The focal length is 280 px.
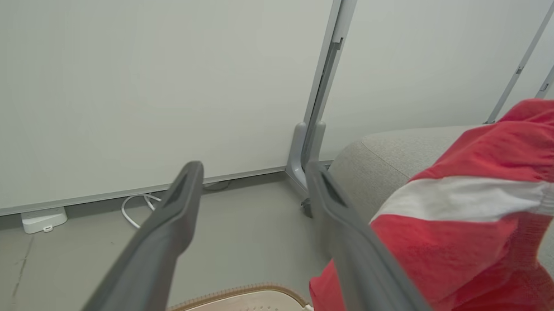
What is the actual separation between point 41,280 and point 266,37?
2.424ft

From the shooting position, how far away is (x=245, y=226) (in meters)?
0.781

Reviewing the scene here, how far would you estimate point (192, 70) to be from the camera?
2.048 ft

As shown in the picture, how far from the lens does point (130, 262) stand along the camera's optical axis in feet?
0.205

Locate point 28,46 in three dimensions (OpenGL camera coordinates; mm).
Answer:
(-450, 199, -454)

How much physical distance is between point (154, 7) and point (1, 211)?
0.577 meters

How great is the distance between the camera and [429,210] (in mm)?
171

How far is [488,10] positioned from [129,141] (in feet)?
4.122

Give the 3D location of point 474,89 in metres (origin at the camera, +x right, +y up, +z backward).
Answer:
(0.868, 0.289, -1.208)

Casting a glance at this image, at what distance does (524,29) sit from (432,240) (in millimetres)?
1467

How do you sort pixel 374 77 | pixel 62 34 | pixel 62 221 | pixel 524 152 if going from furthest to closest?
1. pixel 374 77
2. pixel 62 221
3. pixel 62 34
4. pixel 524 152

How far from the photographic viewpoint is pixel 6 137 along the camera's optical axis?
1.669ft

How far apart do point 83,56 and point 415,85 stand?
1.030 m

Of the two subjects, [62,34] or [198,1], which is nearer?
[62,34]

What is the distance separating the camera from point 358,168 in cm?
56.9

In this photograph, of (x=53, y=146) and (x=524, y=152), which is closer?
(x=524, y=152)

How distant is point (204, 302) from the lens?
420 millimetres

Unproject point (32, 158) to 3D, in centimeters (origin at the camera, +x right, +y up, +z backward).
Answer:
(-52.9, -0.7, -55.2)

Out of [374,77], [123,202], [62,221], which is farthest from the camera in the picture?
[374,77]

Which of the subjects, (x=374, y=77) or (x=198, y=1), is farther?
(x=374, y=77)

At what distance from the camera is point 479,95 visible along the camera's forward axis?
1250 millimetres

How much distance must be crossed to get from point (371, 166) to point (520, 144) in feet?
1.288

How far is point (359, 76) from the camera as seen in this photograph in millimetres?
879
